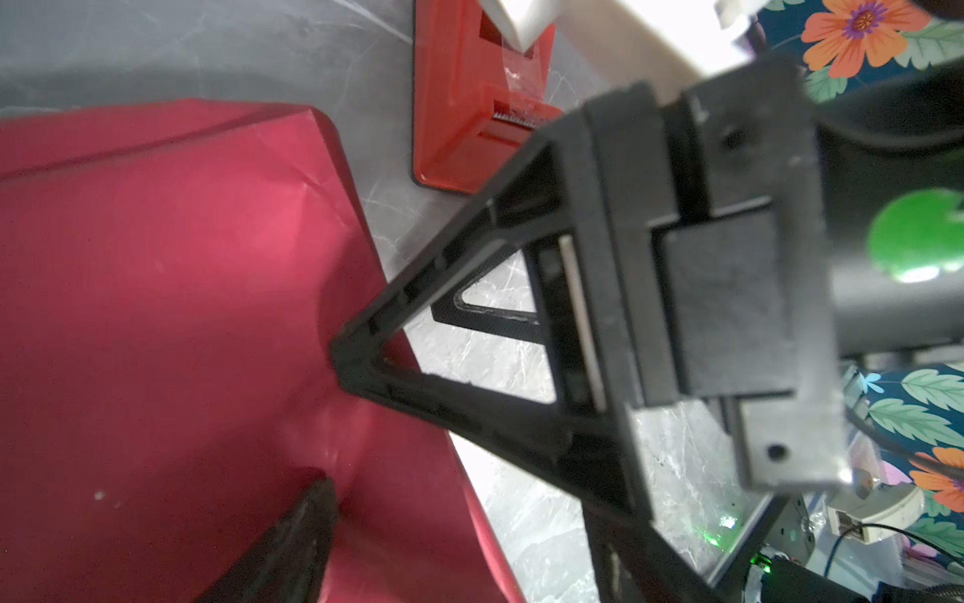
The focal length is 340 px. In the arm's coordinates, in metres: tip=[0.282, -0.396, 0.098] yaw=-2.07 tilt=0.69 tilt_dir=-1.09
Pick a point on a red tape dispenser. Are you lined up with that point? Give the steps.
Red tape dispenser: pixel (460, 136)
Spot straight below the gripper: (390, 424)
Error right in the image ≈ 0.016 m
Error up in the image ≈ 0.123 m
Image right, in the arm's axes = (cos(yaw), sin(yaw)) = (cos(-2.07), sin(-2.07)) = (-0.479, -0.878)
Image up, in the arm's axes = (-sin(yaw), cos(yaw)) = (0.878, -0.479)
Move = error right × image right + error up × image up = 0.016 × (-0.479, -0.878) + 0.123 × (0.878, -0.479) = (0.100, -0.073) m
Target = tip + move = (0.282, -0.396) + (0.100, -0.073) = (0.382, -0.469) m
Length of the move = √(0.100² + (-0.073)²) = 0.124 m
Lined up (within 0.02 m)? 0.124 ≥ 0.02, so no
